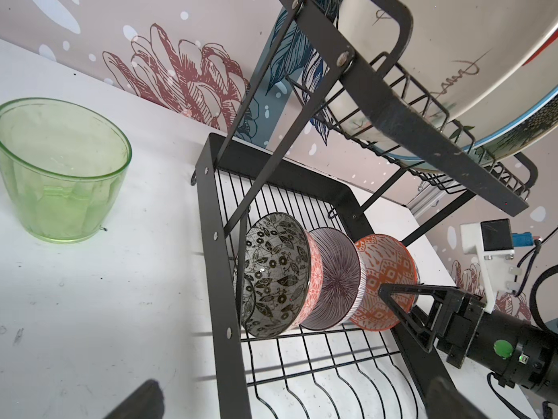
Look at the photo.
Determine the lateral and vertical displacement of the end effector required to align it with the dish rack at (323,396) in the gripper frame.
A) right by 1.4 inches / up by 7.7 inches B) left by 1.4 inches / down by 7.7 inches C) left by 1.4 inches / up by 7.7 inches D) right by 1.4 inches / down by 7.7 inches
D) right by 1.4 inches / down by 7.7 inches
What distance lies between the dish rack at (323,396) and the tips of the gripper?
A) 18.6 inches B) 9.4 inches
B) 9.4 inches
